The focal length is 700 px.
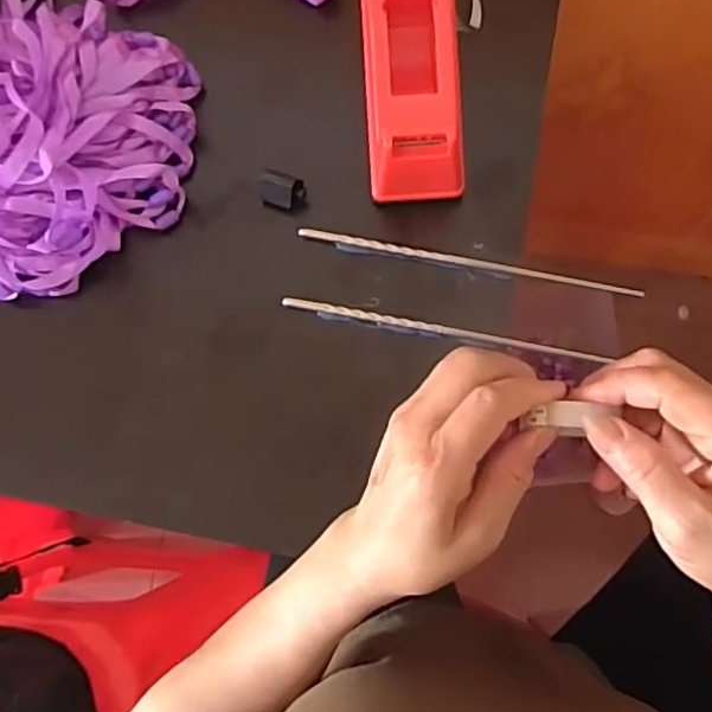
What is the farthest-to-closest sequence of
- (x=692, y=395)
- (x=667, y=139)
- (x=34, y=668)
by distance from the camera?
(x=667, y=139) → (x=34, y=668) → (x=692, y=395)

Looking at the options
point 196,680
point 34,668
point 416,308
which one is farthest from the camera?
point 34,668

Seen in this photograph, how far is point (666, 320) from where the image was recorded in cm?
123.1

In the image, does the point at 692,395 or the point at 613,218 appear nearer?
the point at 692,395

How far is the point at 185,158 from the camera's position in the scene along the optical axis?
0.478 metres

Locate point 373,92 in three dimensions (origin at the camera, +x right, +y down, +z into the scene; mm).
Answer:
(11, -165, 431)

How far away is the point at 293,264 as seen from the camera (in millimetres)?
459

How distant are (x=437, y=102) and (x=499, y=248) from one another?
10.1 cm

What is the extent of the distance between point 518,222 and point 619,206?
2.029 feet

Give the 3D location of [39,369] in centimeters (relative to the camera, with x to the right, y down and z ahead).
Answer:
(-20.9, 0.8, 46.8)

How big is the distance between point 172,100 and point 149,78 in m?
0.019

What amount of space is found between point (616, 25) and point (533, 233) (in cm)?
47.1

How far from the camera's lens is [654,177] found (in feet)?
2.983

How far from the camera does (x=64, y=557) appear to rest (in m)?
1.107

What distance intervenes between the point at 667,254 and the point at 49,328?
1.031 meters

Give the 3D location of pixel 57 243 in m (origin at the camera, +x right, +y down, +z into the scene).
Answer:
(-0.187, -0.071, 0.441)

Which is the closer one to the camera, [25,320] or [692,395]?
[692,395]

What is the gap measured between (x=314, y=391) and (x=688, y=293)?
38.83 inches

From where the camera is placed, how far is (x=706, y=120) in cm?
78.6

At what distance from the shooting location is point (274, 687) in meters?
0.376

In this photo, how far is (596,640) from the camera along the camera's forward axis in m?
0.675

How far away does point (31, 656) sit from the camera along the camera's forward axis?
654 millimetres

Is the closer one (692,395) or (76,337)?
(692,395)
